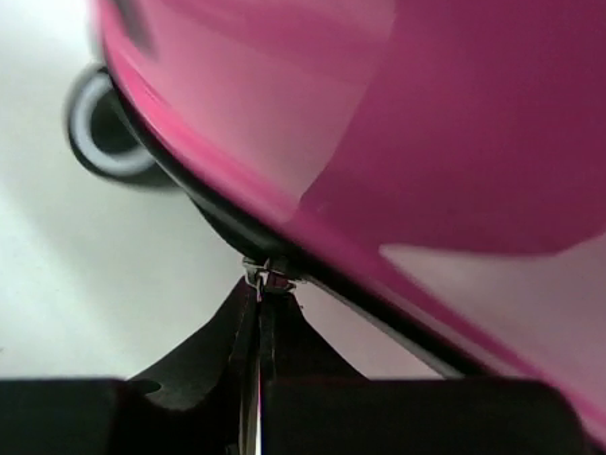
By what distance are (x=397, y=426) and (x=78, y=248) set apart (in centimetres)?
24.7

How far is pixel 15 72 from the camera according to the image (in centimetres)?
28.0

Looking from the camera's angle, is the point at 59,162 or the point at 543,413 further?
the point at 59,162

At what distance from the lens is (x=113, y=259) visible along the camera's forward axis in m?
0.247

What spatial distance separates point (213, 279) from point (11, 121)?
0.142 m

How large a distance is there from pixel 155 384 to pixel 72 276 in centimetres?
19.4

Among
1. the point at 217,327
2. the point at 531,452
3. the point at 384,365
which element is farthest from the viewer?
the point at 384,365

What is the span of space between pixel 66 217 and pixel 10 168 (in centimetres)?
4.4

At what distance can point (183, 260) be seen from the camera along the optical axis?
24.6 centimetres

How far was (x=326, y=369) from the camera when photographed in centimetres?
8.2

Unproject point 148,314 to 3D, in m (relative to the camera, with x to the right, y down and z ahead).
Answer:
(-0.070, 0.039, 0.239)

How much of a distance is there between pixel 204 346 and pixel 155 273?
16.1 cm

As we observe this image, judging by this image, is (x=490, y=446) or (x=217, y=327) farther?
(x=217, y=327)

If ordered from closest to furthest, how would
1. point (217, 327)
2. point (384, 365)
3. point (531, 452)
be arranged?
point (531, 452)
point (217, 327)
point (384, 365)

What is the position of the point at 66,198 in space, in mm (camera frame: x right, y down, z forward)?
(-118, -15, 257)

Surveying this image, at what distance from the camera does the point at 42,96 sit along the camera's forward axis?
27.5cm

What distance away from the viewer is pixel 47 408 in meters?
0.031

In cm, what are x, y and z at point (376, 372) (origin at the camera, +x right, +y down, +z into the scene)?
(3.2, 6.3, 23.3)

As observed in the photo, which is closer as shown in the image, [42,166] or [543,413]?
[543,413]

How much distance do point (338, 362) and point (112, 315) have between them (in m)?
0.182

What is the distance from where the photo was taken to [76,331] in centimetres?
23.9

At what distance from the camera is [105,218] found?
0.253 metres

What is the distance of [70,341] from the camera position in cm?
23.8
